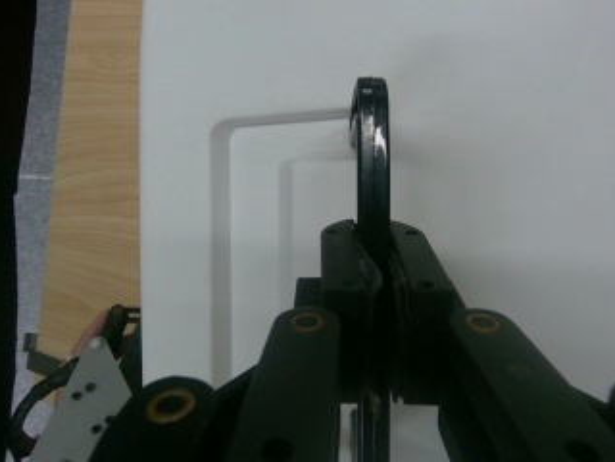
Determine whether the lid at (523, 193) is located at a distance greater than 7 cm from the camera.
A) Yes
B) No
A)
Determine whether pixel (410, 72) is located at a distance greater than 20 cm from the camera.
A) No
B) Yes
A)
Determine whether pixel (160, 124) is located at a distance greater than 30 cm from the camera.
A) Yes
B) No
B)
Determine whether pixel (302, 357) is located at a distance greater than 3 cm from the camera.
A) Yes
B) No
A)
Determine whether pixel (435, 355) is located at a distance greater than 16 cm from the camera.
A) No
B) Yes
A)
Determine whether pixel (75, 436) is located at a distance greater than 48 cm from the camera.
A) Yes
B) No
B)
